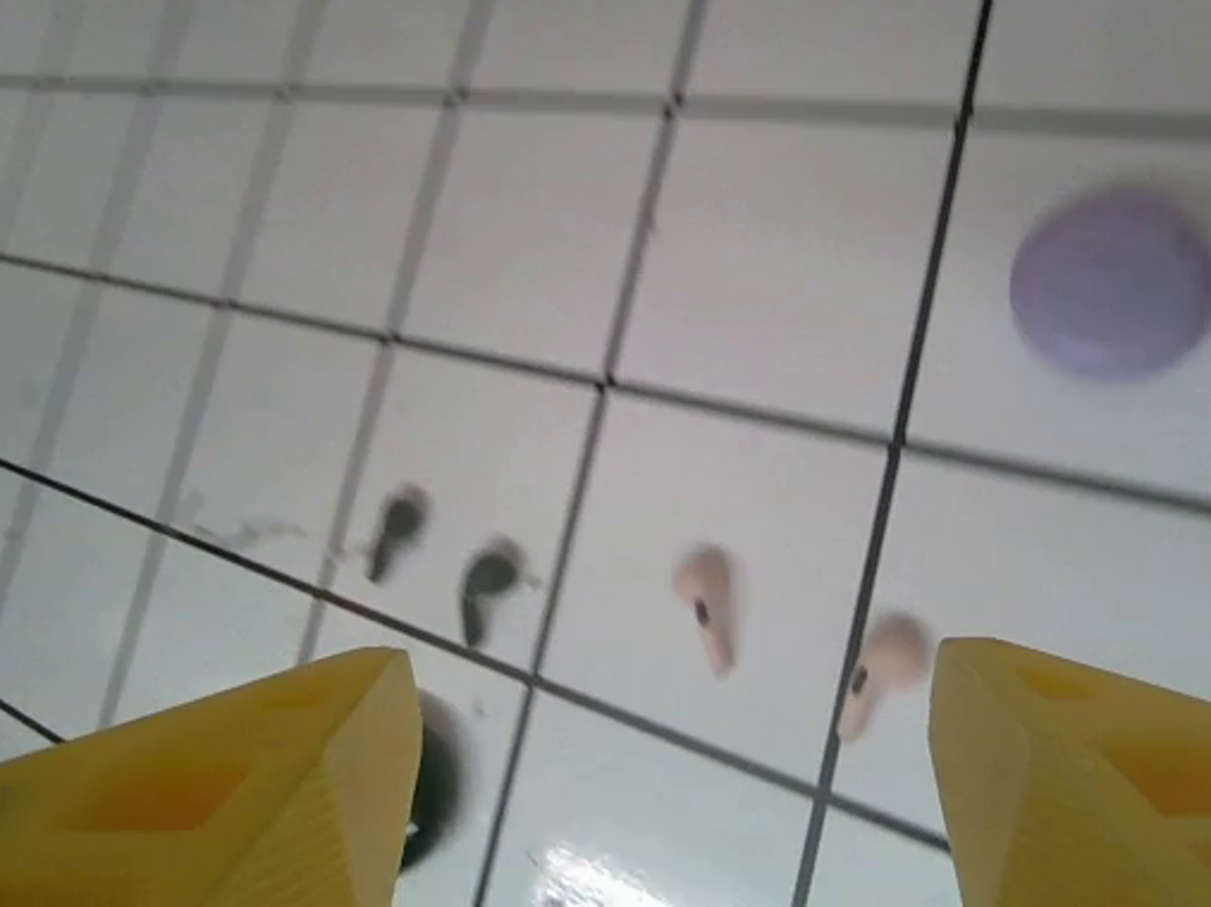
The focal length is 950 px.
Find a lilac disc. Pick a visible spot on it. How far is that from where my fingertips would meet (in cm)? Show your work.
Where the fingertips would meet: at (672, 692), depth ≈ 9.3 cm
Lilac disc: at (1116, 280), depth ≈ 23.6 cm
Forward = object depth - fingertip depth = 23.6 - 9.3 = 14.3 cm
Right of the fingertips ≈ 11.5 cm
Down from the fingertips ≈ -5.0 cm
Straight-line distance = √(forward² + right² + down²) = √(14.3² + 11.5² + (-5.0)²) = 19.0 cm
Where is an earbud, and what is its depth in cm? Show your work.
Pixel: (894, 657)
Opposite edges: (843, 706), (921, 628)
Size in pixels = √((921 - 843)² + (706 - 628)²) = 110 px
Real size ≈ 3.0 cm
Depth = focal length · real size / size in pixels = 950 · 3.0 / 110 = 25.9 cm
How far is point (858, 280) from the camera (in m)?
0.287
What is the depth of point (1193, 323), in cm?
22.8
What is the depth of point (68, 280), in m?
0.473
